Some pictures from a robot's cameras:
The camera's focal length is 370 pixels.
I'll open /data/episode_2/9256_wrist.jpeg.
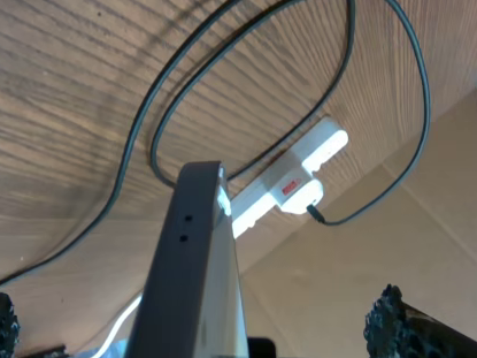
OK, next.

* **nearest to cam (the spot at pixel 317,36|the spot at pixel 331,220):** the spot at pixel 317,36
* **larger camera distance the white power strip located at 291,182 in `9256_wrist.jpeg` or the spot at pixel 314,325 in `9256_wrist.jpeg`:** the spot at pixel 314,325 in `9256_wrist.jpeg`
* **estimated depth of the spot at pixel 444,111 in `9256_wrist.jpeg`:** 737 millimetres
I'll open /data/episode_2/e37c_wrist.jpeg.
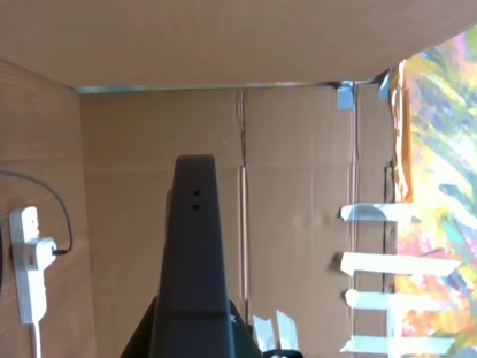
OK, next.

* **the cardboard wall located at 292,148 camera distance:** 1028 millimetres
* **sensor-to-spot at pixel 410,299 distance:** 1093 millimetres
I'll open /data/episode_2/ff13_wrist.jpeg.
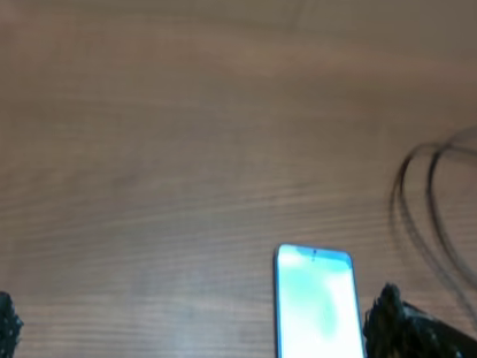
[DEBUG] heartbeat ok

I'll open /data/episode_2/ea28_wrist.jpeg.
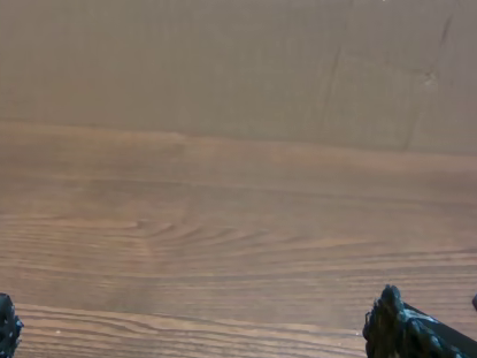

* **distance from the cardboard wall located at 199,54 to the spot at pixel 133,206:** 273 millimetres
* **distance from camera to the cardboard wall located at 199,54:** 570 millimetres
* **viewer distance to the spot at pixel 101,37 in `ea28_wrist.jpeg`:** 551 millimetres
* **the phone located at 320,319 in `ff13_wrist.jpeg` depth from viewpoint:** 331 millimetres
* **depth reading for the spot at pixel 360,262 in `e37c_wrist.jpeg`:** 1072 millimetres
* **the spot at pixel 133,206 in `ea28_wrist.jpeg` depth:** 421 millimetres
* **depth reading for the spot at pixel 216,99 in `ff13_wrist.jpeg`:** 444 millimetres
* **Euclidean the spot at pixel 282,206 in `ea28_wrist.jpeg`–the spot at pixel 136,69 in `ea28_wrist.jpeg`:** 318 millimetres
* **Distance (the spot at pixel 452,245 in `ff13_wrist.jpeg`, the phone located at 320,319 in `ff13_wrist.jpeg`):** 187 millimetres
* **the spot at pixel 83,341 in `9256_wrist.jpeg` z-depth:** 562 millimetres
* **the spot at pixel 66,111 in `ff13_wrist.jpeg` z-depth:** 383 millimetres
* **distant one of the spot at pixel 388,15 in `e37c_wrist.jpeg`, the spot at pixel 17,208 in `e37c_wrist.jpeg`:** the spot at pixel 17,208 in `e37c_wrist.jpeg`
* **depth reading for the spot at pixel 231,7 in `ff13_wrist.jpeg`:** 511 millimetres
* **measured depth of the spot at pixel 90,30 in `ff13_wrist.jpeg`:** 454 millimetres
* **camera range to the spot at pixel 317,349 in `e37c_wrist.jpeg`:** 1086 millimetres
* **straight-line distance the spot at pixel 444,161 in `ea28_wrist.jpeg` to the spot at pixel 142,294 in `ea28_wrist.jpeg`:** 519 millimetres
